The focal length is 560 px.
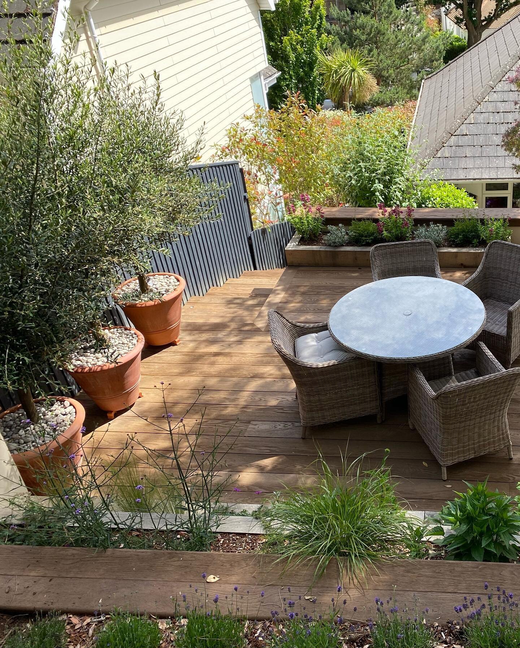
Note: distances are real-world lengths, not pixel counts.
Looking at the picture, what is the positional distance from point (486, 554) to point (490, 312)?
2726 mm

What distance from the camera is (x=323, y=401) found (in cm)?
417

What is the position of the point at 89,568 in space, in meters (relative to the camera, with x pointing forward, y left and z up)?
(2.52, 0.76, -1.09)

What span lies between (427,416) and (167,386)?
94.1 inches

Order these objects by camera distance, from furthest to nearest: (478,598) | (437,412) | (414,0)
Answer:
(414,0), (437,412), (478,598)

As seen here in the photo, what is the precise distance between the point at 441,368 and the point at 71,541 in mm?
2819

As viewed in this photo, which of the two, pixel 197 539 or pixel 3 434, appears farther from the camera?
pixel 3 434

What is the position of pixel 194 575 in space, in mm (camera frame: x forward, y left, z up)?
(2439, 282, -1086)

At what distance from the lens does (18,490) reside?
3418 millimetres

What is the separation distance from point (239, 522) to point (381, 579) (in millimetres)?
861

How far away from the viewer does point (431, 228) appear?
21.4 feet

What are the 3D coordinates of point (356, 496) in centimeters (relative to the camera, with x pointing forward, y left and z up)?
(274, -47, -84)

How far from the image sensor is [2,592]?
245cm

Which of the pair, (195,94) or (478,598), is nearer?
(478,598)

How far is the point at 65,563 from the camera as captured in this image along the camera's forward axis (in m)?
2.56

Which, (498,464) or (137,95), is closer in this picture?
(498,464)

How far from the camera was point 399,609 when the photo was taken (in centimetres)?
219

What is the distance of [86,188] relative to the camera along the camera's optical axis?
375 cm

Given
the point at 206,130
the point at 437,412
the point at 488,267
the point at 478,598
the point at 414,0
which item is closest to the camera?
the point at 478,598

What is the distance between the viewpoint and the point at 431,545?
273 centimetres

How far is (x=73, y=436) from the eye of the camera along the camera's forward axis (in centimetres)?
396

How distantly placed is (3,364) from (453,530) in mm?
2681

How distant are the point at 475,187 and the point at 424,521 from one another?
11.9 metres
